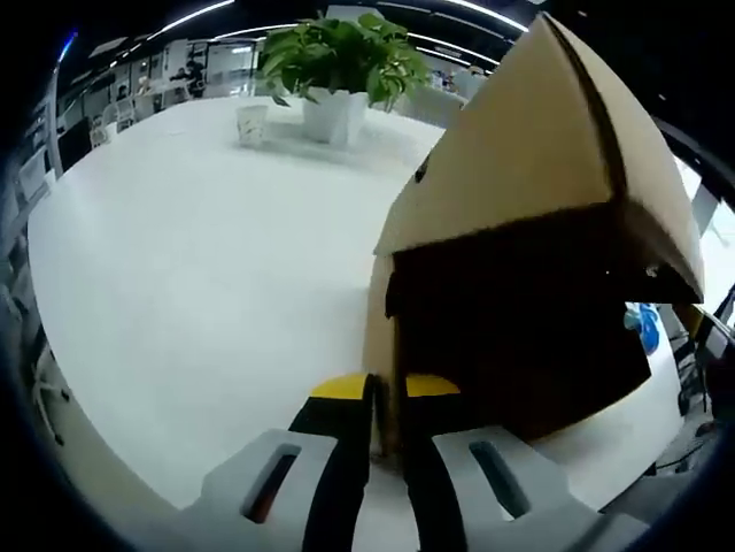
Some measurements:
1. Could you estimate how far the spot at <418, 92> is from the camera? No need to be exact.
143 centimetres
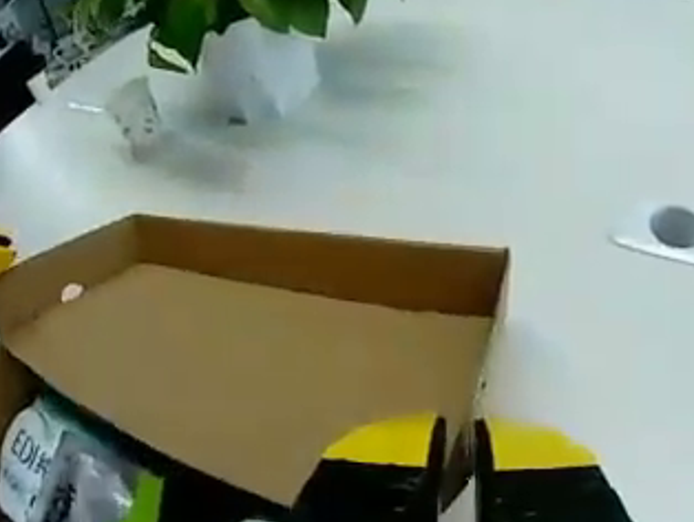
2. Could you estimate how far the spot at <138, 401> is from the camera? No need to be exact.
20 centimetres
